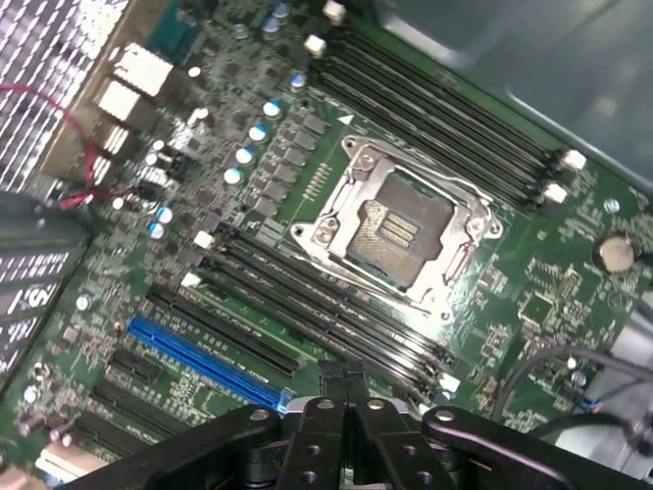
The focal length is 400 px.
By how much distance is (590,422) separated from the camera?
227 millimetres

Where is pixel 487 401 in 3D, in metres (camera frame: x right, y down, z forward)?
(0.093, 0.087, 0.229)

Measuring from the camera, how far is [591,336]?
23.1 centimetres

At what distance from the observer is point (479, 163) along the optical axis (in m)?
0.223

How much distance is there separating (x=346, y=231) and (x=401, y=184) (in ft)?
0.134

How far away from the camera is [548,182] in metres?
0.215

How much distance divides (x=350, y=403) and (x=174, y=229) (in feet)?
0.493

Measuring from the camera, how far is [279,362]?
21.6cm

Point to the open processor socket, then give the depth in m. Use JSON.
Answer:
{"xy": [394, 229], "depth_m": 0.223}

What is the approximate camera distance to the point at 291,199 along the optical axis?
22.2 centimetres

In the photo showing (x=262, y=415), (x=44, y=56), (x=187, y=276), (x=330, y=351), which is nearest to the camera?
(x=262, y=415)

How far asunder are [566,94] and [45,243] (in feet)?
0.848

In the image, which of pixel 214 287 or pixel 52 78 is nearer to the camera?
pixel 52 78

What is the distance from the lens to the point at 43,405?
0.221m

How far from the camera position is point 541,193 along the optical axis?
21.6 centimetres

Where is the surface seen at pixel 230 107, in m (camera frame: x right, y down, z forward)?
(-0.052, -0.078, 0.220)

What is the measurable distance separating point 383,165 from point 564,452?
159 millimetres

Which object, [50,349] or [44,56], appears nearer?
[44,56]
